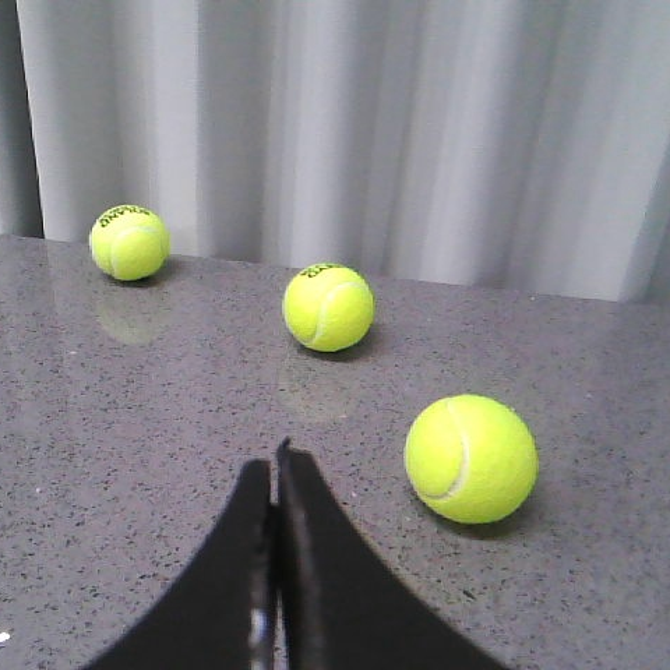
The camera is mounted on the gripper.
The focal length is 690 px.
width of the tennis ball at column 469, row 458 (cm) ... 7
